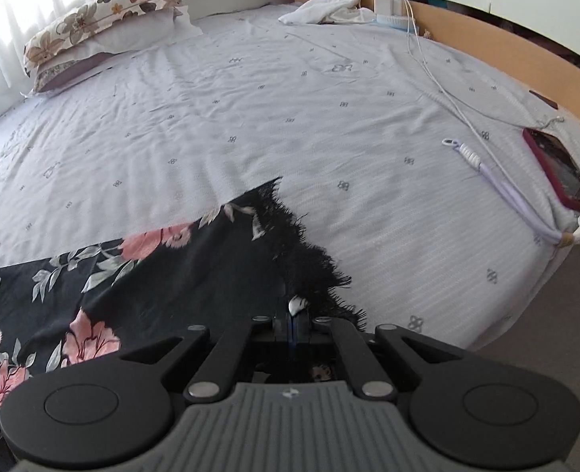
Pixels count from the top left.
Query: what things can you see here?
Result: bed, sheet, pillows, dark floral cloth, phone, cables, gripper
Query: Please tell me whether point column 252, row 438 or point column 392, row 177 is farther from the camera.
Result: point column 392, row 177
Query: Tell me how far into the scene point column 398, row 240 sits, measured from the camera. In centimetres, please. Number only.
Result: 23.9
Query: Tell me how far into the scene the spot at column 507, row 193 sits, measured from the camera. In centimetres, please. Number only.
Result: 25.0
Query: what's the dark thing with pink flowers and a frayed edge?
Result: it's a piece of floral fabric, maybe a scarf or shawl.
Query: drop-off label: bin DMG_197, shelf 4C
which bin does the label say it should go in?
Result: bin DMG_197
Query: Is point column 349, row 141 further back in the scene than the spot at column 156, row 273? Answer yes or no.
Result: Yes.
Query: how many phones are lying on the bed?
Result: there's one phone on the bed.
